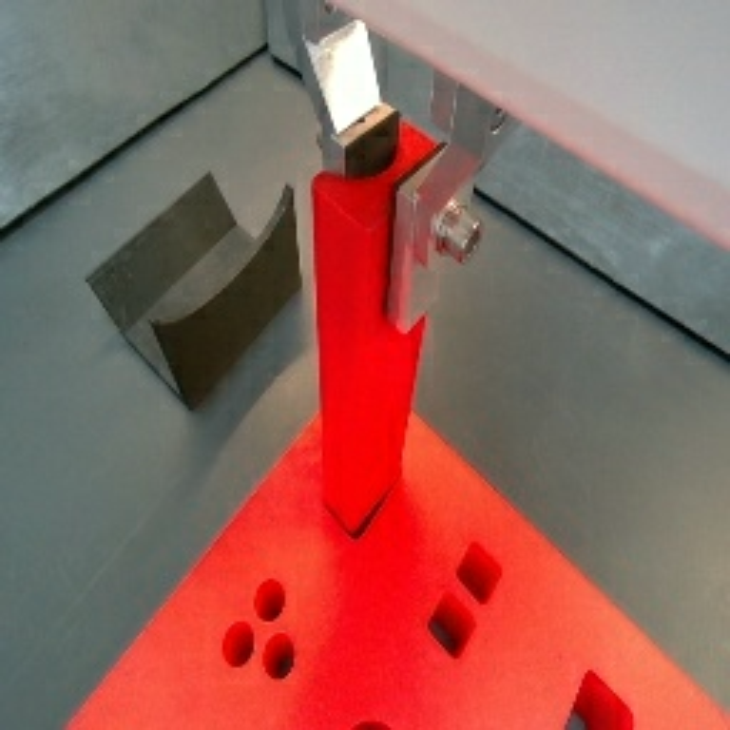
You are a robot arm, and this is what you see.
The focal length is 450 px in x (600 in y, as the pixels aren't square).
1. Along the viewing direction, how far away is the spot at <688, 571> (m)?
0.277 meters
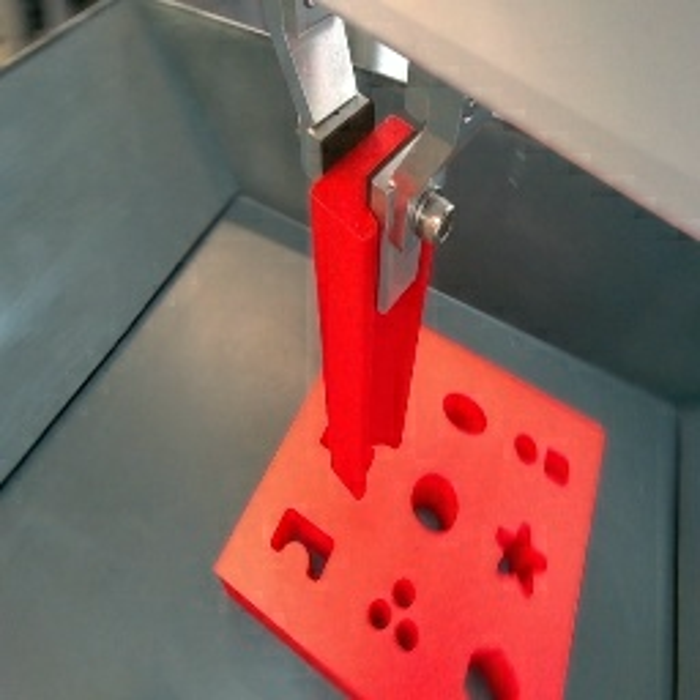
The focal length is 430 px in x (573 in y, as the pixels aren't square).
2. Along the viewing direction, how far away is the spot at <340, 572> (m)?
0.300 meters
